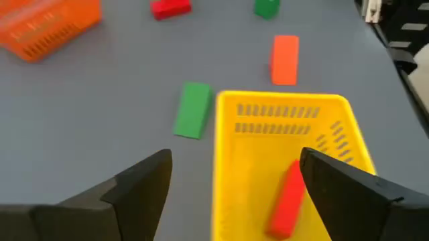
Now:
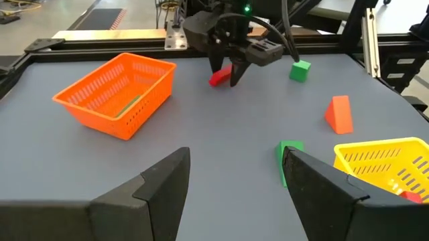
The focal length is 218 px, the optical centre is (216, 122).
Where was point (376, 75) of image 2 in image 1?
[371, 20]
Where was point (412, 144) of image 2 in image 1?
[333, 103]
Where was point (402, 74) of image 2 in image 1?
[424, 26]
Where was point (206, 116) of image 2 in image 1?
[130, 46]
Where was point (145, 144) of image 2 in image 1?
[48, 70]
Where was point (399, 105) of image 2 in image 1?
[378, 59]
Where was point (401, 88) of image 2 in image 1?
[420, 45]
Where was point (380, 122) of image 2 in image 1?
[339, 77]
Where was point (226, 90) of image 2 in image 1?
[168, 20]
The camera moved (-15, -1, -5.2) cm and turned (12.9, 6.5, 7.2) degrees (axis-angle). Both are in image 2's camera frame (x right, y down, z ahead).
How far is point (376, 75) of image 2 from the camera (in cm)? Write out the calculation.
Same point in image 1: (371, 20)
Lens distortion: small
Without the rotation = (371, 20) rotated by (-12.9, -6.5, -7.2) degrees = (317, 65)
Shift in x = 317 − 376 = -59 px
Pixels from centre = 317 − 216 = 101 px
Depth = (focal length × move right − pixels from centre × move ahead) / shift = (218 × (-15) − 101 × (-5.2)) / (-59) = (-3270 − (-525.2)) / (-59) = -2744.8 / (-59) = 46.5 cm
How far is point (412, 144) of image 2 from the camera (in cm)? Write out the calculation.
Same point in image 1: (333, 103)
Lens distortion: small
Without the rotation = (333, 103) rotated by (-12.9, -6.5, -7.2) degrees = (303, 140)
Shift in x = 303 − 412 = -109 px
Pixels from centre = 303 − 216 = 87 px
Depth = (focal length × move right − pixels from centre × move ahead) / shift = (218 × (-15) − 87 × (-5.2)) / (-109) = (-3270 − (-452.4)) / (-109) = -2817.6 / (-109) = 25.8 cm
